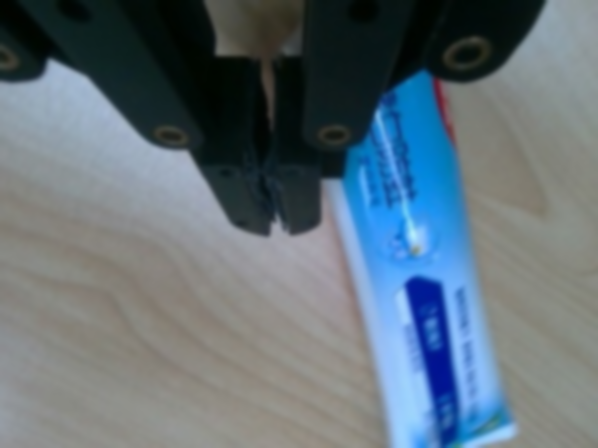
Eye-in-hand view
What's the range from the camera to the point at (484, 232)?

14.9 cm from the camera.

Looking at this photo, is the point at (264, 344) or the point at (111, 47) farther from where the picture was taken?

Looks like the point at (264, 344).

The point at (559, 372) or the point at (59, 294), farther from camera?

That's the point at (559, 372).

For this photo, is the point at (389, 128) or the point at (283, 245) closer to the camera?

the point at (389, 128)

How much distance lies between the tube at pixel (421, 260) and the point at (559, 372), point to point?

About 11.6 cm apart.

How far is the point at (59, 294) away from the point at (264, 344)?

Estimated: 7.3 cm.

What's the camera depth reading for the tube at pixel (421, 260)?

Roughly 12.9 cm from the viewpoint.

